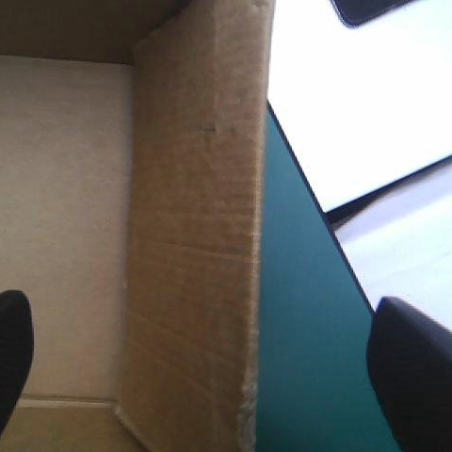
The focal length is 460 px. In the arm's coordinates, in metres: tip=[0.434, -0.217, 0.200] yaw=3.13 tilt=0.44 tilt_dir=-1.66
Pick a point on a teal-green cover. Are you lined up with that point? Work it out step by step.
Teal-green cover: at (317, 404)
Going straight down, the gripper lands at: (189, 282)
Gap right in the picture ~ 0.069 m
Gap up in the picture ~ -0.062 m
Picture right, in the arm's axes = (cos(yaw), sin(yaw)) = (cos(3.13), sin(3.13)) = (-1.000, 0.012)
Picture up, in the arm's axes = (-sin(yaw), cos(yaw)) = (-0.012, -1.000)
Move = gap right * picture right + gap up * picture up = 0.069 * (-1.000, 0.012) + (-0.062) * (-0.012, -1.000) = (-0.068, 0.063) m
Target = tip + move = (0.434, -0.217) + (-0.068, 0.063) = (0.366, -0.154) m
Length of the move = sqrt((-0.068)**2 + 0.063**2) = 0.093 m
Lined up (within 0.02 m)? 0.093 >= 0.02, so no
